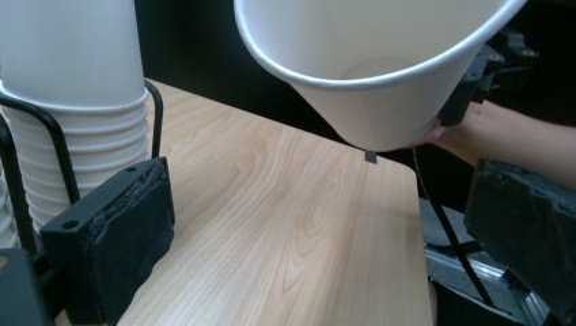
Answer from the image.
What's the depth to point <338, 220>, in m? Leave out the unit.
0.348

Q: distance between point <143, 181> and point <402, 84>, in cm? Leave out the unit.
7.1

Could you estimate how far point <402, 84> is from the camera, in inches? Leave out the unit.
2.9

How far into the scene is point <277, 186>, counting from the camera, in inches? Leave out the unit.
15.1

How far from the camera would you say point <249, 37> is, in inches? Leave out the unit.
3.5

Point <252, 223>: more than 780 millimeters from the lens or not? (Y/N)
N

